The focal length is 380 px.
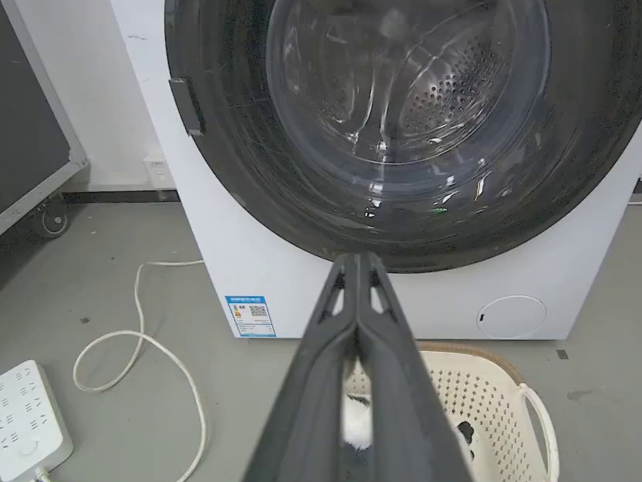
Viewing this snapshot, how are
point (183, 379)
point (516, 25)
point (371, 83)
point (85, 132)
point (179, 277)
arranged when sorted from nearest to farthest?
point (516, 25) < point (371, 83) < point (183, 379) < point (179, 277) < point (85, 132)

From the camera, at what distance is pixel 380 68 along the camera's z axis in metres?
0.444

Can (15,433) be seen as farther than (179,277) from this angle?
No

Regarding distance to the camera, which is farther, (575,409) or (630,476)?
(575,409)

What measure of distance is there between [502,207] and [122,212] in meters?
1.164

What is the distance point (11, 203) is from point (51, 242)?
0.214m

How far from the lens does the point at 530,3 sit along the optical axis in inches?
13.92

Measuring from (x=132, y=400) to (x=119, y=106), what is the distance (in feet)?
2.586

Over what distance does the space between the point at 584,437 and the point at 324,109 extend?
60.7cm

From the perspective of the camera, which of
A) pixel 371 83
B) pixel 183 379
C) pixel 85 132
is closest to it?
pixel 371 83

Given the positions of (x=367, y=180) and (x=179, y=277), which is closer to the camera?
(x=367, y=180)

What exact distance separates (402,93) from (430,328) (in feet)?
1.289

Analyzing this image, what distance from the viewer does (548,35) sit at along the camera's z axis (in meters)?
0.364

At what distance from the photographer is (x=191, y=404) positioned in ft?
2.172

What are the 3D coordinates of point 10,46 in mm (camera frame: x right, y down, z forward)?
(-740, -465, 949)

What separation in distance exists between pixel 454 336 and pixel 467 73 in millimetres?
435

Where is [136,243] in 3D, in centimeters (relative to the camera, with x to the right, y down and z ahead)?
(-50.1, 0.7, 108.9)

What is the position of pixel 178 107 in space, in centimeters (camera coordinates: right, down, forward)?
(-15.3, -14.4, 42.5)

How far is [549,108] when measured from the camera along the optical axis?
15.06 inches

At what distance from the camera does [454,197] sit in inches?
18.05

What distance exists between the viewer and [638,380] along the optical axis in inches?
22.17

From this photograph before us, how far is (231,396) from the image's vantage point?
66.2 cm

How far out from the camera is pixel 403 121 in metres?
0.475
